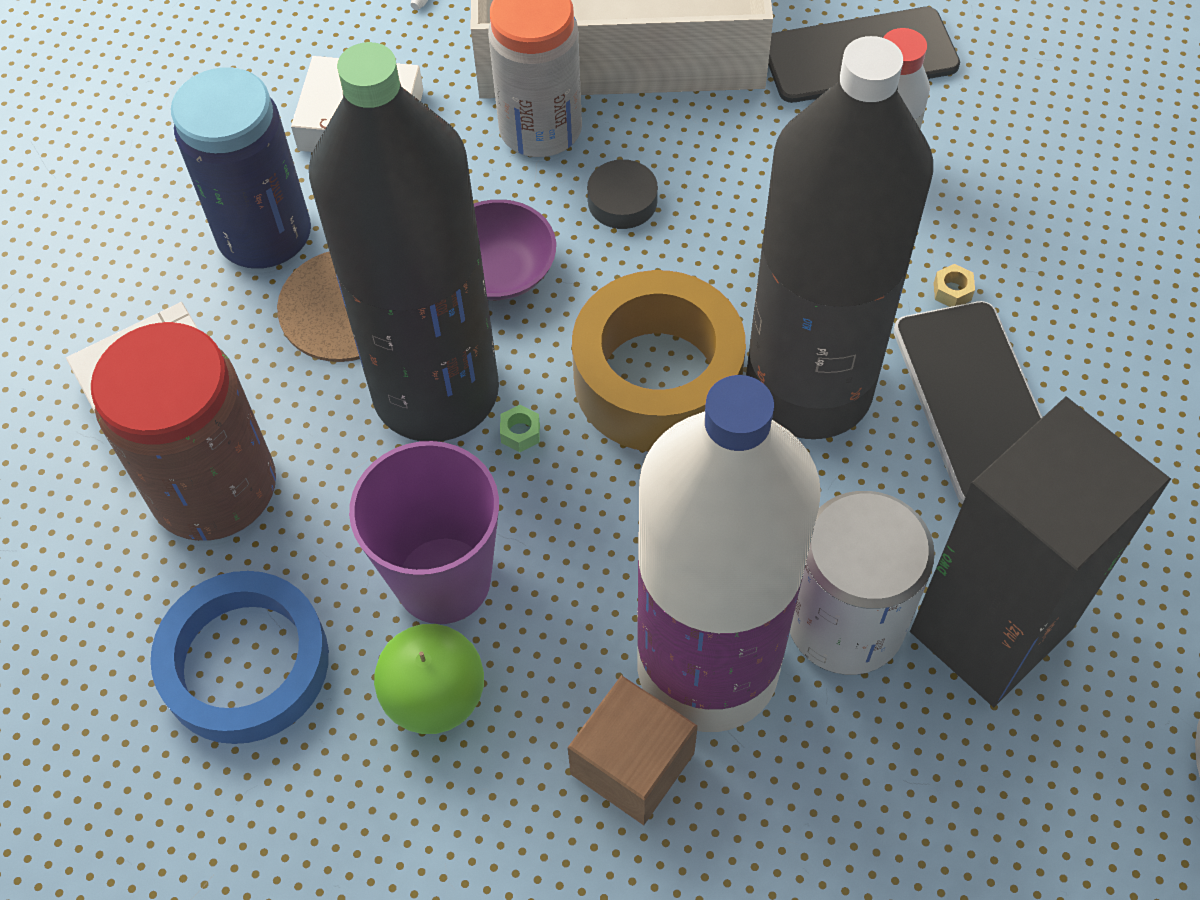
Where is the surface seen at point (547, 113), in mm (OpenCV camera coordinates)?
(-38, -243, 1091)

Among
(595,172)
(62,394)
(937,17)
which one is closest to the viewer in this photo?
(62,394)

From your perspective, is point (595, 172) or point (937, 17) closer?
point (595, 172)

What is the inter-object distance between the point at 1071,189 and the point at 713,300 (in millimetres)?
304

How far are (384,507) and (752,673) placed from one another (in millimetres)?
247

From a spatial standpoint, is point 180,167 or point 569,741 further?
point 180,167

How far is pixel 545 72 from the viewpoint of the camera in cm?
105.5

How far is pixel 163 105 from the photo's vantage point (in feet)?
3.84

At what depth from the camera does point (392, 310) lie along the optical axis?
2.900 feet

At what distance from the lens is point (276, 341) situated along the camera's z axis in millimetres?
1061

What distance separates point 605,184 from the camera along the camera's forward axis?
43.43 inches

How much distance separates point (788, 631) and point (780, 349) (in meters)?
0.19

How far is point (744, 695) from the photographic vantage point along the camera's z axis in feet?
2.85

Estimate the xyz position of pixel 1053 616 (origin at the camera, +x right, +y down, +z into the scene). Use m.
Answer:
(0.243, 0.089, 0.811)

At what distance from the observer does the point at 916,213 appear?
830 mm

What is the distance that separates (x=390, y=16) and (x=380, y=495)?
0.48 meters

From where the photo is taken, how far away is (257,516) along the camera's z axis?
985 millimetres
